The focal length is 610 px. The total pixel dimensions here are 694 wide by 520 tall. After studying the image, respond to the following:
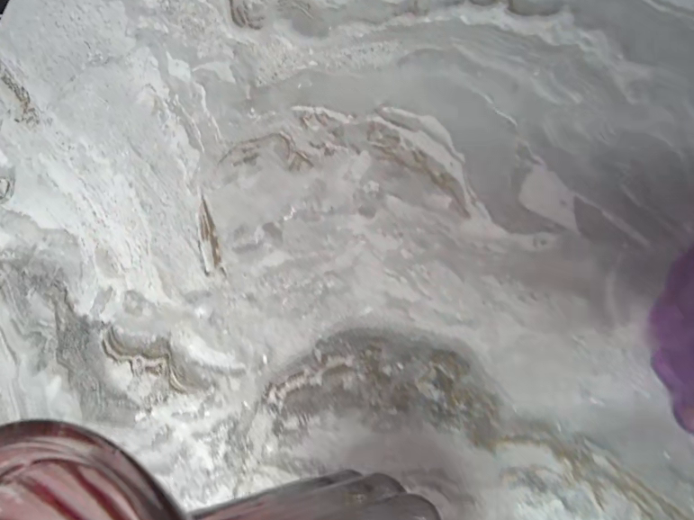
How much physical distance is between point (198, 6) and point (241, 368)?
0.26m

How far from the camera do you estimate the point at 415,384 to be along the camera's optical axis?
0.31 m

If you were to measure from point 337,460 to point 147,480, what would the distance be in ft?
0.72

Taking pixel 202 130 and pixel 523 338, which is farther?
pixel 202 130

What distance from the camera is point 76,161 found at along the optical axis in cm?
42.9

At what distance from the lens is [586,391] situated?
0.30 m

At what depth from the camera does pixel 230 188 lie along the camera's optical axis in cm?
38.5

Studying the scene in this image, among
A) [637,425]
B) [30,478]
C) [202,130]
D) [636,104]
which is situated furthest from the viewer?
[202,130]

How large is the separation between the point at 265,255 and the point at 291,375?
0.07 m

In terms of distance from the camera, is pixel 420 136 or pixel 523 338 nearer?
pixel 523 338

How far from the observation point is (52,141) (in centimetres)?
44.2

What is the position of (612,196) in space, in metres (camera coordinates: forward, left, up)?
(0.326, -0.123, 0.026)

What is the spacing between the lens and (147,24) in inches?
17.94

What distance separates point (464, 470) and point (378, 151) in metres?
0.17

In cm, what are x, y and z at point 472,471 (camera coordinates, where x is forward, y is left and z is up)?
(29.3, -5.6, -9.4)

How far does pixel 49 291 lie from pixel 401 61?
269 mm

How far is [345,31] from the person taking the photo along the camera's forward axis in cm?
40.3

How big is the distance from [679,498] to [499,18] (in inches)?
9.76

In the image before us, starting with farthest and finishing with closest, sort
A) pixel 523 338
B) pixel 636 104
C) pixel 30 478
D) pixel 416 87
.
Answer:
1. pixel 416 87
2. pixel 636 104
3. pixel 523 338
4. pixel 30 478

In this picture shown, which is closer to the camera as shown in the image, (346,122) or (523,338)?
(523,338)

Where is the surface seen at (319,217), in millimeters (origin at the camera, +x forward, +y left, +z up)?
(362, 20, 22)

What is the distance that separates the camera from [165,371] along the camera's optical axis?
1.149 feet

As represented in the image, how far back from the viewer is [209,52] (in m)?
0.43
